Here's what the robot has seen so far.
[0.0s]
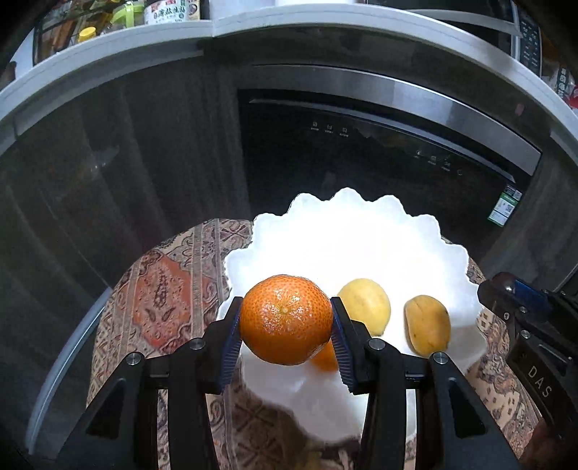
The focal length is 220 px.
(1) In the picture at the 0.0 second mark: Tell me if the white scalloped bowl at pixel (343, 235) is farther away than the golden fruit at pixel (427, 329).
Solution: Yes.
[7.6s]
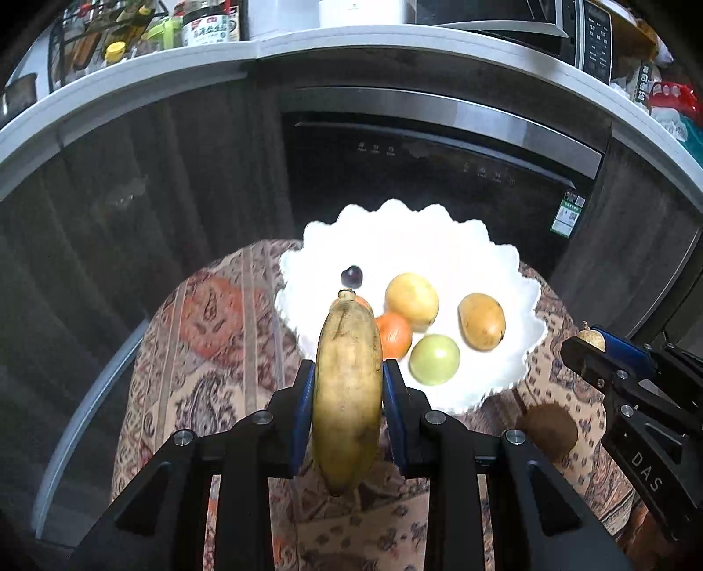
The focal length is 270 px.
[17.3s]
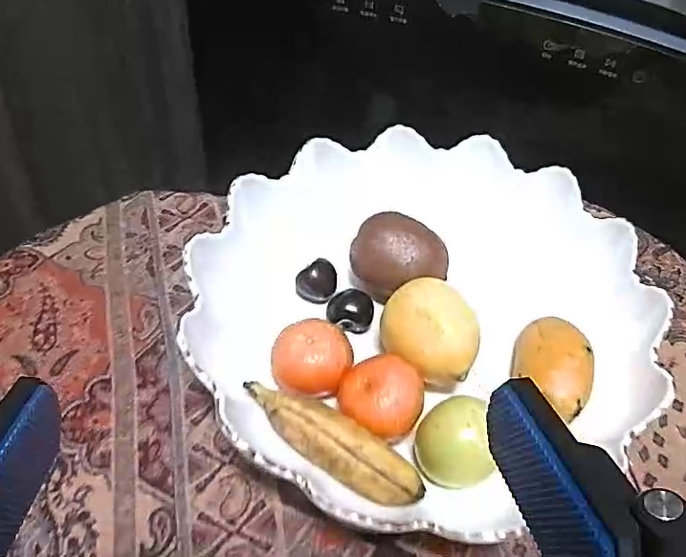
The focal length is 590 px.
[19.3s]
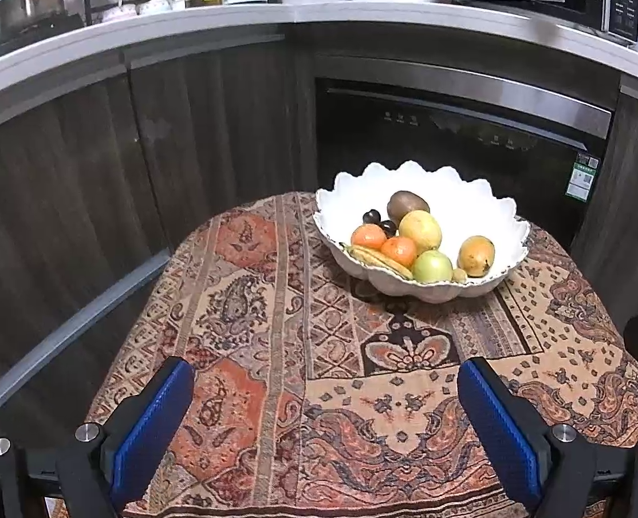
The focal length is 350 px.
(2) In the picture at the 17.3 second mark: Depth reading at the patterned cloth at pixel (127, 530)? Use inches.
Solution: 11.0 inches.
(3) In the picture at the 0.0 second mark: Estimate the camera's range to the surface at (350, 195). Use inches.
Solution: 11.0 inches.
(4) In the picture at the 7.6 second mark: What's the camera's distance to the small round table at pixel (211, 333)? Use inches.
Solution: 11.6 inches.
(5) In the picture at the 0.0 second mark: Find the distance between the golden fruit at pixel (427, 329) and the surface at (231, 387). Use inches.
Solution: 8.3 inches.
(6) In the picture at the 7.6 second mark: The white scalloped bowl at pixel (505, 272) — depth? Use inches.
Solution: 11.6 inches.
